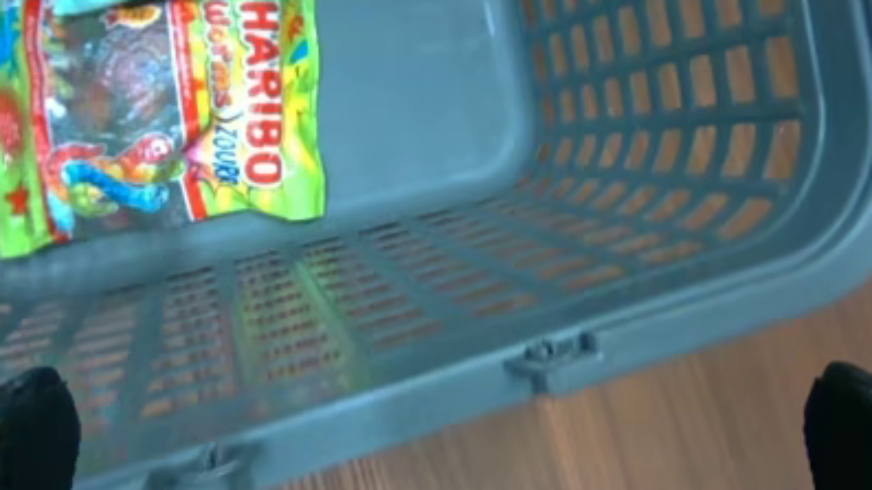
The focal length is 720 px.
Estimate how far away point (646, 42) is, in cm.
36.5
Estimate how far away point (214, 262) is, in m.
0.404
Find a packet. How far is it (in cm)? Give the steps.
Position in the image: (148, 95)
Endpoints: (146, 2), (161, 226)
Span in pixels = √((161 - 146)² + (226 - 2)²) = 225 px
Real span ≈ 12.3 cm
Distance = focal length × real span / span in pixels = 720 × 12.3 / 225 = 39.4 cm
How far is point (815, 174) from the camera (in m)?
0.269
